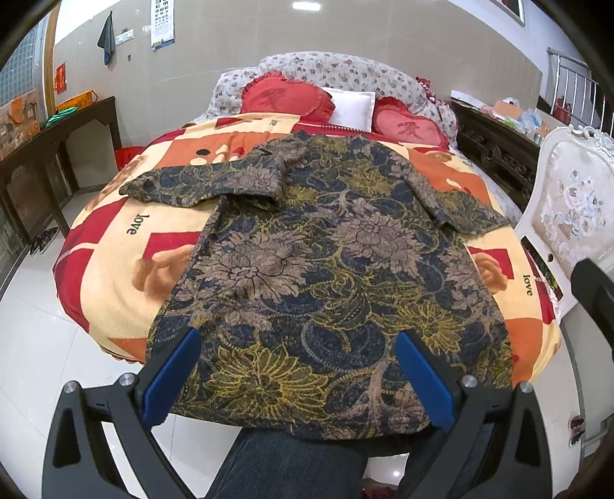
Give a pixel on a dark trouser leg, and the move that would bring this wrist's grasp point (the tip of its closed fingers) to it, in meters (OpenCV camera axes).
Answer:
[284,464], offset (-0.010, 0.131, 0.009)

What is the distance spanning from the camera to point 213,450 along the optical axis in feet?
1.727

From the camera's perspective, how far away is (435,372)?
0.071 metres

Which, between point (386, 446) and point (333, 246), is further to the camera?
point (333, 246)

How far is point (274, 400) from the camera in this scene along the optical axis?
16.9 centimetres

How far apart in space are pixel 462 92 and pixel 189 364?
1.922m

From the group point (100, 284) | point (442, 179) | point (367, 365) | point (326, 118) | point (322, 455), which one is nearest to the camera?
point (322, 455)

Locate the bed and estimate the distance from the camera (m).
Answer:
(114, 268), 0.240 m

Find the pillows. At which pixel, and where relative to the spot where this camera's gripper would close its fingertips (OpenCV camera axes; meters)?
(284, 100), offset (-0.052, -0.696, 0.666)

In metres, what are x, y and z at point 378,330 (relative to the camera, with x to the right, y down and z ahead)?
(0.080, 0.067, 0.214)

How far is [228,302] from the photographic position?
23.1cm

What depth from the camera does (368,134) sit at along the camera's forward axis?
0.587 metres

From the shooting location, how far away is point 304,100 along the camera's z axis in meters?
0.783

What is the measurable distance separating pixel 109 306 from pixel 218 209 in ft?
0.655

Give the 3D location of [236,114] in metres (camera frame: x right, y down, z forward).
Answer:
(-0.298, -0.726, 0.963)

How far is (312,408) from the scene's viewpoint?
0.163m

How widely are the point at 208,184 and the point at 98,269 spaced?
24.3 cm

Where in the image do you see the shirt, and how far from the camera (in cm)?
[326,268], 28.2 cm

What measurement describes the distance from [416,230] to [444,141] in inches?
36.16

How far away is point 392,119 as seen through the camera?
899 millimetres

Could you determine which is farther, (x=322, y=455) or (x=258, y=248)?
(x=258, y=248)

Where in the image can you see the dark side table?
(50, 153)
